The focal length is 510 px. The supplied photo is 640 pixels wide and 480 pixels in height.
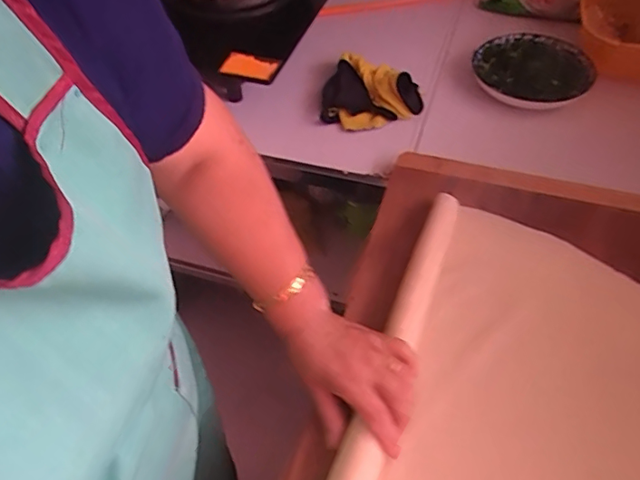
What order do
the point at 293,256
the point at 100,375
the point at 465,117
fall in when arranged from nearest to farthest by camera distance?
1. the point at 100,375
2. the point at 293,256
3. the point at 465,117

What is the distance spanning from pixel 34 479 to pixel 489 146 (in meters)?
0.839

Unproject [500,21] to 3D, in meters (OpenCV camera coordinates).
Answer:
(0.331, -0.400, 0.939)

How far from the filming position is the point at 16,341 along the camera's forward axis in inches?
7.29

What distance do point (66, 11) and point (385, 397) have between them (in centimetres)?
36.2

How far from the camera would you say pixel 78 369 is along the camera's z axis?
0.207 meters

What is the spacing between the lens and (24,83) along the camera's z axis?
0.185 metres

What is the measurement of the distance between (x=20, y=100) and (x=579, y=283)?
1.748 ft

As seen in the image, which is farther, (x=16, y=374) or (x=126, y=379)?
(x=126, y=379)

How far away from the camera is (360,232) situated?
3.457 feet

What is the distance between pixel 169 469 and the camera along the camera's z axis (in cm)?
42.5

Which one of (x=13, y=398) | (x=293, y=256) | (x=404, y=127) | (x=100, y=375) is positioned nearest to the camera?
(x=13, y=398)

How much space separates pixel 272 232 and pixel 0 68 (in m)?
0.282

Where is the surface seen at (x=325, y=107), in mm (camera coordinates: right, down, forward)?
(9, -203, 786)

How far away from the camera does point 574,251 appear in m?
0.578

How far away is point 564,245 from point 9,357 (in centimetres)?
55.9

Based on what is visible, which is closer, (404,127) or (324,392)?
(324,392)

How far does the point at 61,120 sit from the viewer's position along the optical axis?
0.196 metres

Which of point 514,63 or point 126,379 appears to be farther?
point 514,63

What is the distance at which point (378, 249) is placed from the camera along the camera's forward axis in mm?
608

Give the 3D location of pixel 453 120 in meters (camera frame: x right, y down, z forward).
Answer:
(0.241, -0.215, 0.928)

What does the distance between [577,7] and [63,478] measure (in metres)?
0.960

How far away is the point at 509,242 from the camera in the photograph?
22.70 inches
